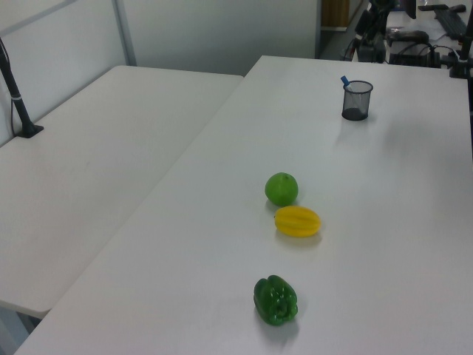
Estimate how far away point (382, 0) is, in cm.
115.1
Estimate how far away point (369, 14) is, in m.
1.156
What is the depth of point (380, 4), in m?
1.157
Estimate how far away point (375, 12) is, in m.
1.173
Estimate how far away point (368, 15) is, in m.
1.157
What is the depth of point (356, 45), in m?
1.224
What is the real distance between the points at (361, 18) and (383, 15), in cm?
8.2
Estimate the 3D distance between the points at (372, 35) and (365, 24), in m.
0.129
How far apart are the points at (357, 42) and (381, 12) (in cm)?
9.9
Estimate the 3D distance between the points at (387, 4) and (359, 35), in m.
0.100
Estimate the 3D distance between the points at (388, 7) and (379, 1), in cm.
3.0
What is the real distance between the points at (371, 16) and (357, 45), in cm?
8.8
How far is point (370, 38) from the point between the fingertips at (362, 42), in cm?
4.5
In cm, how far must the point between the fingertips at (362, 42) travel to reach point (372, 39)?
4.5
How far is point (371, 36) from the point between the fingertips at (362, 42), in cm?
4.5
